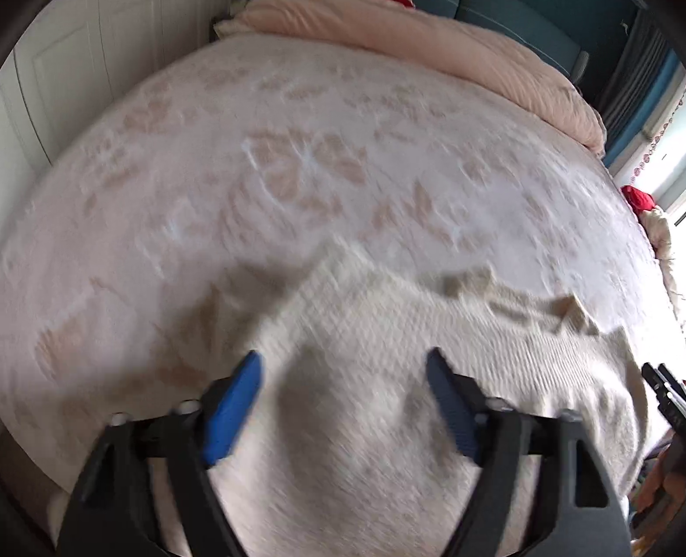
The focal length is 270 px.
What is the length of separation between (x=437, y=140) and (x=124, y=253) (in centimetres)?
41.5

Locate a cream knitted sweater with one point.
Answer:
(387, 345)

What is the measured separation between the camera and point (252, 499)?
0.11m

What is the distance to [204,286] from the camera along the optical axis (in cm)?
17.5

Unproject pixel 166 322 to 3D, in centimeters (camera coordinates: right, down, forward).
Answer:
(-12.2, 3.0, 15.6)

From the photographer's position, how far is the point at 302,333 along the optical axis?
15.9 cm

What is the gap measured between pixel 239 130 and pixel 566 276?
1.472 ft

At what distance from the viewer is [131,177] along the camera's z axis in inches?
8.03

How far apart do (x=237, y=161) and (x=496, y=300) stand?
0.28 metres

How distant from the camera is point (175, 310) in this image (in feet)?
0.53

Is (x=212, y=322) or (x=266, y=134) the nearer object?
(x=212, y=322)

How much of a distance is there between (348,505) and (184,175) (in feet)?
1.00

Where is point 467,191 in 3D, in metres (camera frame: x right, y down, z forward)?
(0.153, -0.108, 0.293)

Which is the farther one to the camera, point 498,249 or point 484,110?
point 484,110

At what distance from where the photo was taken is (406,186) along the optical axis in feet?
0.89

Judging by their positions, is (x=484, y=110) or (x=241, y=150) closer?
(x=241, y=150)

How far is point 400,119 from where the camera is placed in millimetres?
355

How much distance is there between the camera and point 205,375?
147 millimetres
